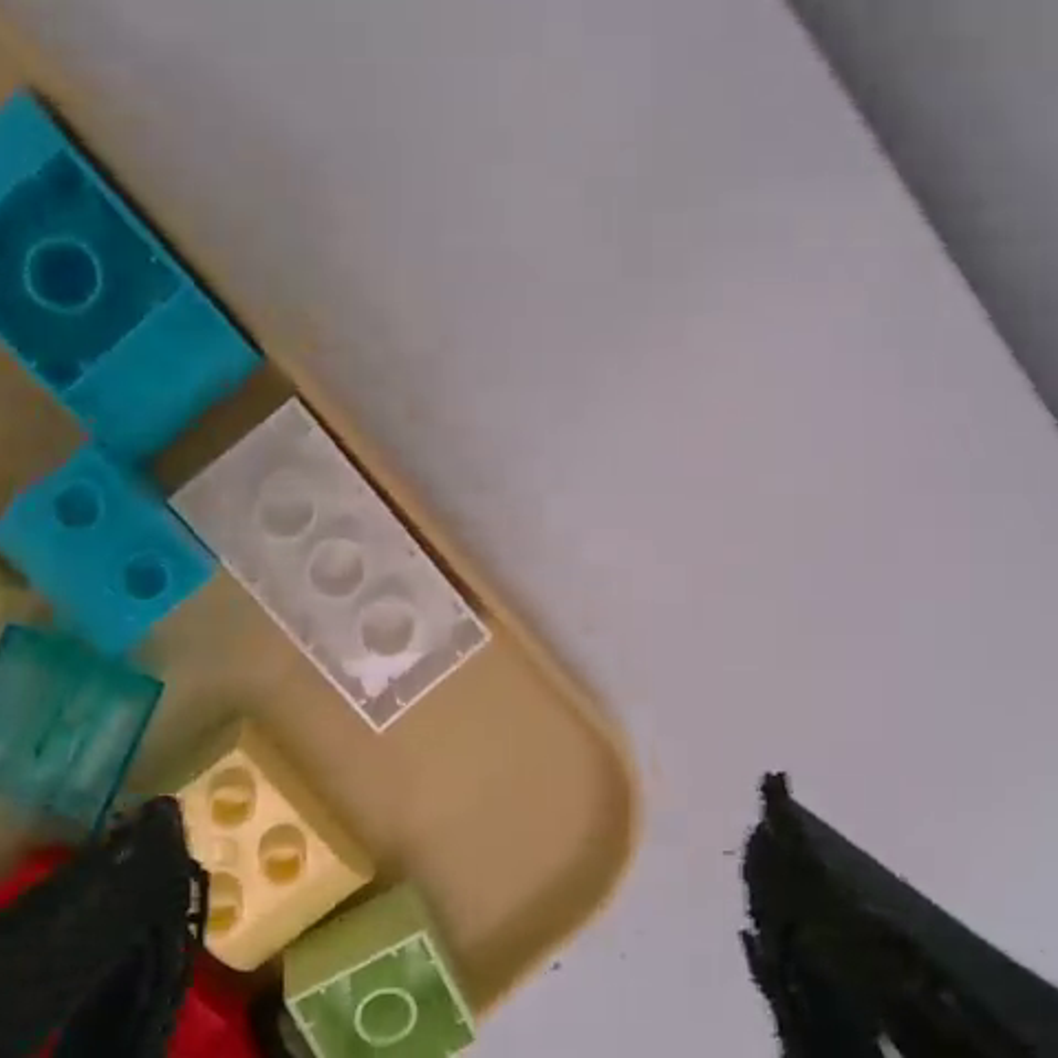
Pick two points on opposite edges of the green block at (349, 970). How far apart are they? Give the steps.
True size ≈ 3.7 cm
Edges: (283, 970), (452, 970)
Size in the image = 452 − 283 = 169 px
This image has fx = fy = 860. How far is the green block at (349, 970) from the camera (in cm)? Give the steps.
Distance = focal length × true size ÷ size in the image = 860 × 3.7 ÷ 169 = 18.8 cm
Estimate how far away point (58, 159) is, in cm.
14.8
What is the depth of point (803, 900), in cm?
8.0
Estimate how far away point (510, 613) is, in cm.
18.8
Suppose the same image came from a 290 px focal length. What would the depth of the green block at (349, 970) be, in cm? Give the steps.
Distance = focal length × true size ÷ size in the image = 290 × 3.7 ÷ 169 = 6.3 cm
